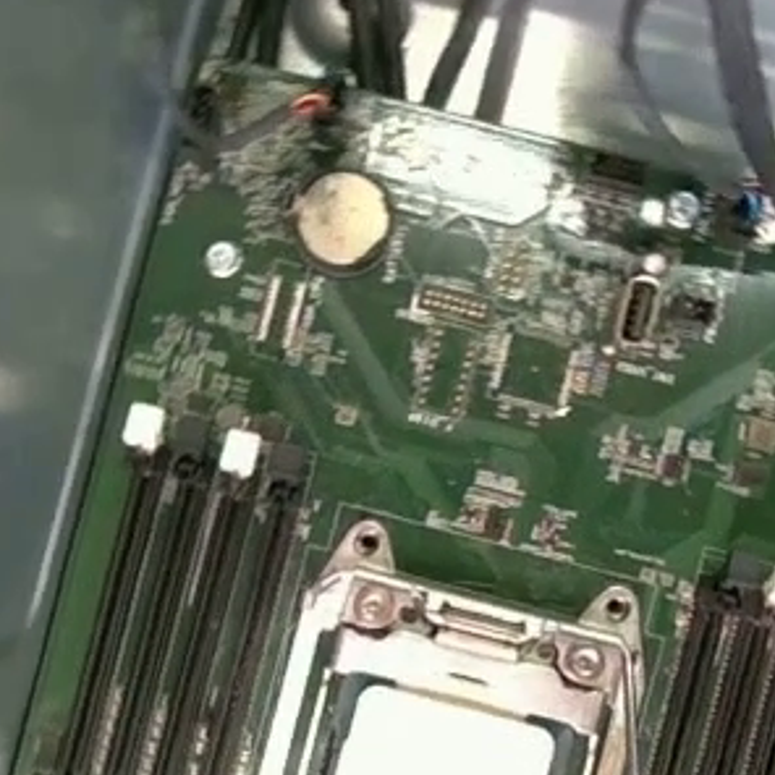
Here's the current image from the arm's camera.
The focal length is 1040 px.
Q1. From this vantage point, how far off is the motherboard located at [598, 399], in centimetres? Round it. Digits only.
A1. 23

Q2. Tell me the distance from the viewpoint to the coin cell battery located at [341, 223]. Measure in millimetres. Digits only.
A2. 222

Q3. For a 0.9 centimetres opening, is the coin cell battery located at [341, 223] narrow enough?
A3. No.

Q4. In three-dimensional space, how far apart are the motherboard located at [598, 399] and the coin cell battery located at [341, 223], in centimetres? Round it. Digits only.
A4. 7

